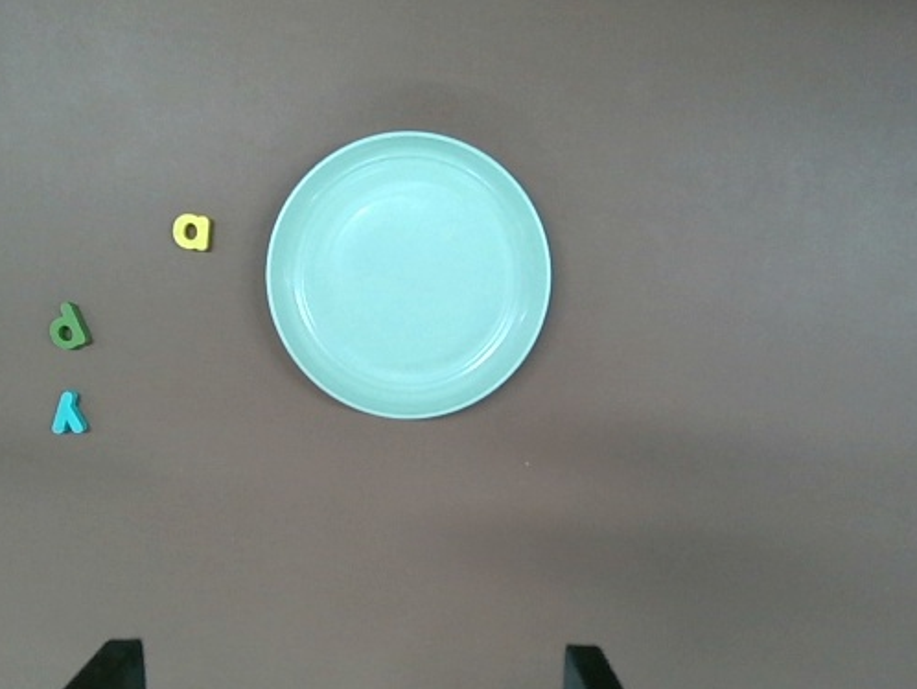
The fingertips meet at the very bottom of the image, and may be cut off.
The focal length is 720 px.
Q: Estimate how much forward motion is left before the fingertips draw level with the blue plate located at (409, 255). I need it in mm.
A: About 363 mm
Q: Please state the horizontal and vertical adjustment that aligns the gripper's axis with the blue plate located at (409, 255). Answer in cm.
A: Right by 1.5 cm, up by 12.3 cm
